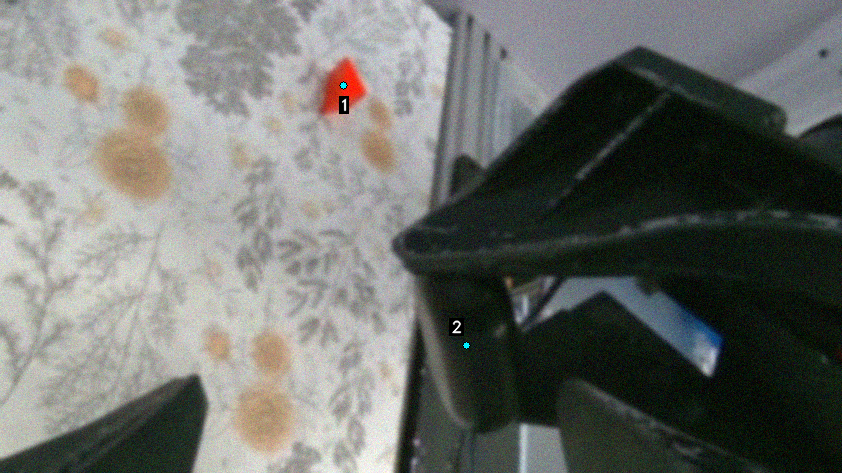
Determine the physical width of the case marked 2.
Around 0.026 metres
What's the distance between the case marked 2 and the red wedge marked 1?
Around 0.382 metres
